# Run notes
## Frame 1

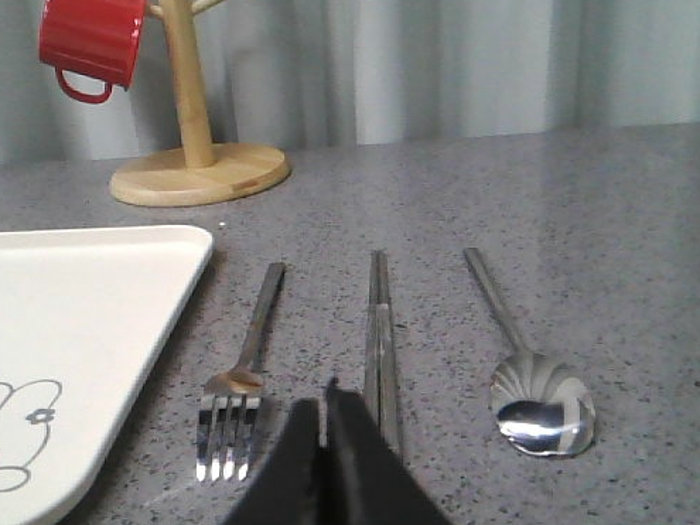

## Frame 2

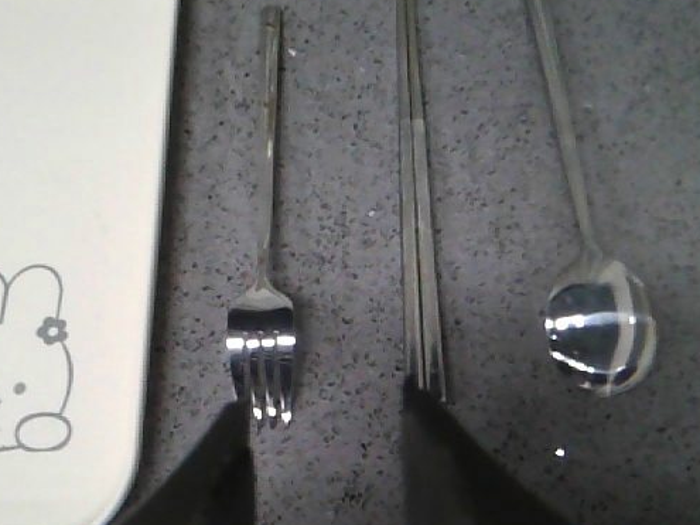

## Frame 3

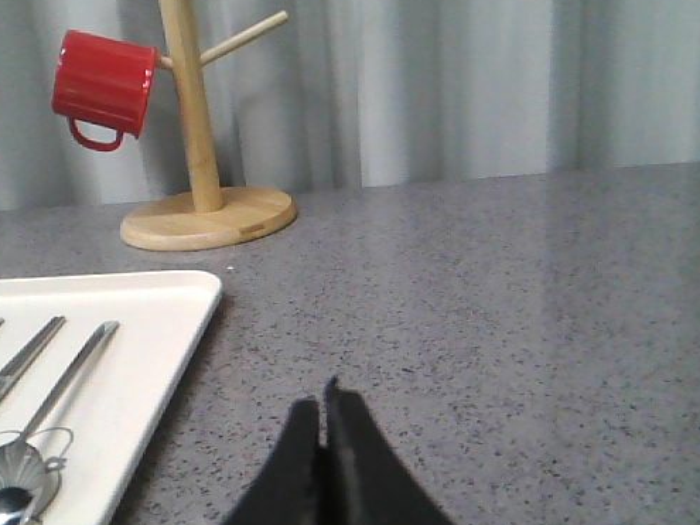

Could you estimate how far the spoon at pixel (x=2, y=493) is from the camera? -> ~26.2 centimeters
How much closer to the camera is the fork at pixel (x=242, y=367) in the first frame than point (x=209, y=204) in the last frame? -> 27.7 centimeters
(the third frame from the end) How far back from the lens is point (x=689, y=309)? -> ~34.1 centimeters
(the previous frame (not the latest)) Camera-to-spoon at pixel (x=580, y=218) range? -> ~26.8 centimeters
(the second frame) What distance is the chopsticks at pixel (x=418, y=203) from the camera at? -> ~27.2 centimeters
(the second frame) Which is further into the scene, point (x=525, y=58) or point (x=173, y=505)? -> Point (x=525, y=58)
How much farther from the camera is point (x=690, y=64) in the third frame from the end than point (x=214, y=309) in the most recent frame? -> 22.4 centimeters
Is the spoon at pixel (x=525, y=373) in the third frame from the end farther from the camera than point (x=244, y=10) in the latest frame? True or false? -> False
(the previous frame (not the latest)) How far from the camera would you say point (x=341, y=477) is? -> ~23.9 centimeters
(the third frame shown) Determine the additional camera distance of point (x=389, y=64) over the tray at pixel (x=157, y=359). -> ~25.7 centimeters
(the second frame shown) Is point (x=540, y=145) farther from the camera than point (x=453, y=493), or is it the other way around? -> Point (x=540, y=145)
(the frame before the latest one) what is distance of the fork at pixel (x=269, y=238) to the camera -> ~27.1 centimeters
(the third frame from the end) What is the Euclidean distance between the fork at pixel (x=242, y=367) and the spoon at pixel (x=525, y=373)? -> ~12.1 centimeters
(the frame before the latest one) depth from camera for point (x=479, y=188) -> ~27.5 centimeters
